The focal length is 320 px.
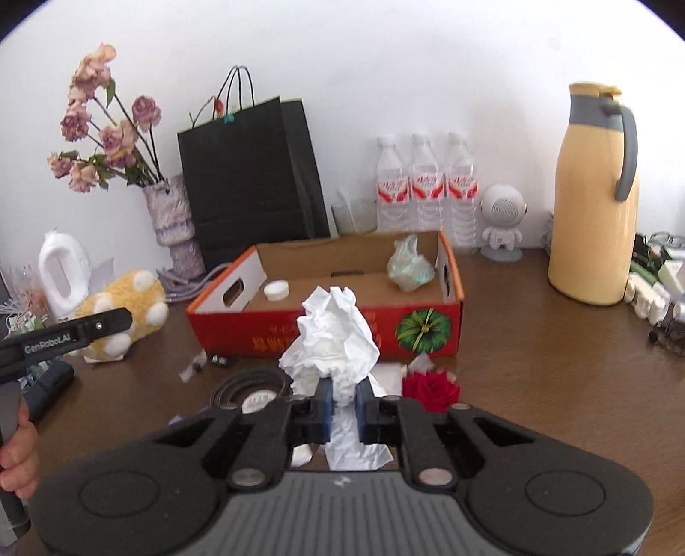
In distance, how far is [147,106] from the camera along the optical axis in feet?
1.355

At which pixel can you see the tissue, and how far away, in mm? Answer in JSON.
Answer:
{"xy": [332, 338], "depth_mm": 151}

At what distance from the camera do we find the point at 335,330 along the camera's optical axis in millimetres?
155

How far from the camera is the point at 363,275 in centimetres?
53.5

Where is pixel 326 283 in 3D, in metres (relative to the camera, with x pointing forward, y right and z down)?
(0.536, -0.028, -0.042)

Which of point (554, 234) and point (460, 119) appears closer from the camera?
point (554, 234)

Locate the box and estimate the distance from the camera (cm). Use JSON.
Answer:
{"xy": [428, 329], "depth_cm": 31.6}

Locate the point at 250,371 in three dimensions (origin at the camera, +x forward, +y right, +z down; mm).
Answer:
(345, -105, 71)

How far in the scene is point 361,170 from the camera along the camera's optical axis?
571mm

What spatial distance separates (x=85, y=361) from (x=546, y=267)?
33.61 inches

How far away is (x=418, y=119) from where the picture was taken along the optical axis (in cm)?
49.1

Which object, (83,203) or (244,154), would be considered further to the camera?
(83,203)

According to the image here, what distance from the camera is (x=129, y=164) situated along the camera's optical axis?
0.488m

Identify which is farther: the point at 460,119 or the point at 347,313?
the point at 460,119

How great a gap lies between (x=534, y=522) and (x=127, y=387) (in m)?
0.478

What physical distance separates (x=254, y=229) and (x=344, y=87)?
0.322 metres

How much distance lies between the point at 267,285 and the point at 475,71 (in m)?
0.552

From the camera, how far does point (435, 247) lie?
49.3 cm

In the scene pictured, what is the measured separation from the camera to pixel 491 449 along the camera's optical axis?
62mm
